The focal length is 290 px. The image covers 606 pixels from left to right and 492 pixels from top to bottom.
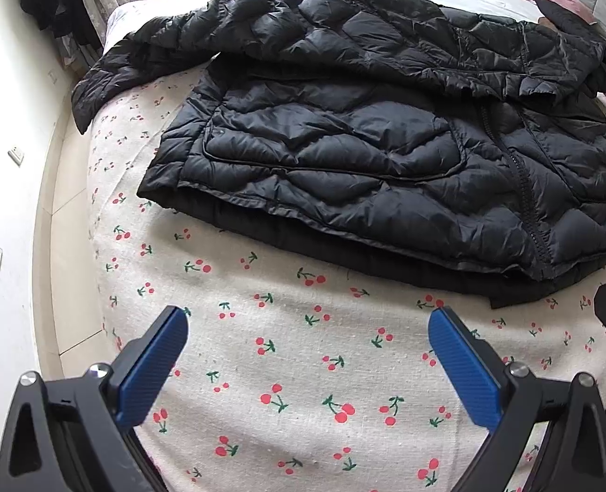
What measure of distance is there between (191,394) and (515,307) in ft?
0.688

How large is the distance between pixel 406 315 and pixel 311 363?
0.061m

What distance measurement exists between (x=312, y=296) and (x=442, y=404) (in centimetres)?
9.9

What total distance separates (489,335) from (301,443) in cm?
12.7

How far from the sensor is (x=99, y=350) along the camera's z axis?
2.036 feet

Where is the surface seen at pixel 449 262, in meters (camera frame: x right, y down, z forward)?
(0.086, 0.010, 0.154)

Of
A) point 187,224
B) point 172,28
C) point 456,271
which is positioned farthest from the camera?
point 172,28

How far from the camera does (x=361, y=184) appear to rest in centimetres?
17.5

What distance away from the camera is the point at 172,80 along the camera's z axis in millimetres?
319

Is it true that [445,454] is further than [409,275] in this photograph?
No

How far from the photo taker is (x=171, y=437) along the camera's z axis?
0.407ft

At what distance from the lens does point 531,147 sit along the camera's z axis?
0.194m

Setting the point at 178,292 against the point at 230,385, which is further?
the point at 178,292

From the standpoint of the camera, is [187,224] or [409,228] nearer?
[409,228]

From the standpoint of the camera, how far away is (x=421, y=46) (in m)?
0.240

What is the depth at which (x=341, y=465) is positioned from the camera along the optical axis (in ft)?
0.378

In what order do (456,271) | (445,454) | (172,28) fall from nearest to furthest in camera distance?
(445,454)
(456,271)
(172,28)

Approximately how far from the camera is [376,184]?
175mm

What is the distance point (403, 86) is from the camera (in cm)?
22.8

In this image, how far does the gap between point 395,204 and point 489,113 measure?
0.608 feet

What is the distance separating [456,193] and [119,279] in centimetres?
23.8

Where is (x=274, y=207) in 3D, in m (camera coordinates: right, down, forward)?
(-0.018, -0.024, 0.176)

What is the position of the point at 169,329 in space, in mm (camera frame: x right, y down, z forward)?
(-50, 32, 96)
